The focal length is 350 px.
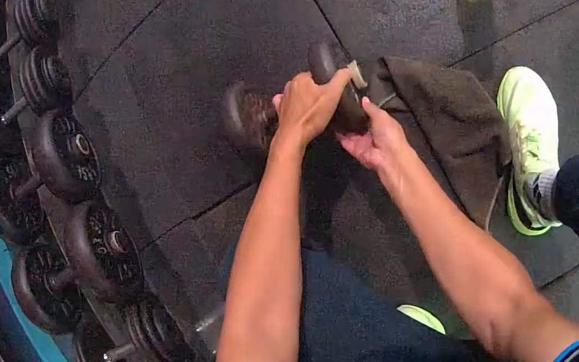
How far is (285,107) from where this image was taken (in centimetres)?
48.5

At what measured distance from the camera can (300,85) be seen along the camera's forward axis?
1.563 feet

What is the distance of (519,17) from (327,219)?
548mm

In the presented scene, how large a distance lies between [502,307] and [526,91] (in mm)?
367

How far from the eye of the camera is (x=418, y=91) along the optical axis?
1.830ft

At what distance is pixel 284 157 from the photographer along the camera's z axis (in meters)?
0.436

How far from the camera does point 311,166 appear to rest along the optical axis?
28.35 inches

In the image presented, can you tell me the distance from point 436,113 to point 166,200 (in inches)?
21.39

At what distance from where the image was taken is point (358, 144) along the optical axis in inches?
20.37

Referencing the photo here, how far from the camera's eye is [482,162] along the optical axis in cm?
54.3

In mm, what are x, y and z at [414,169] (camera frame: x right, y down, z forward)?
(159, -14, 418)

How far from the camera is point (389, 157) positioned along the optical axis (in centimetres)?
44.3

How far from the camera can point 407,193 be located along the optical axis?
0.404 metres

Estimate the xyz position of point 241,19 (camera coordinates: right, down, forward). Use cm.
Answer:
(-11.3, -32.8, 65.5)

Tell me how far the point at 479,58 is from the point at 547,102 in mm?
147

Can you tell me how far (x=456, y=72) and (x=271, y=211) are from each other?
410 mm

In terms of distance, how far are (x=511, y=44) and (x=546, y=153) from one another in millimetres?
219

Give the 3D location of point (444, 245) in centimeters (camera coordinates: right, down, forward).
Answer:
(16.5, 7.2, 34.1)
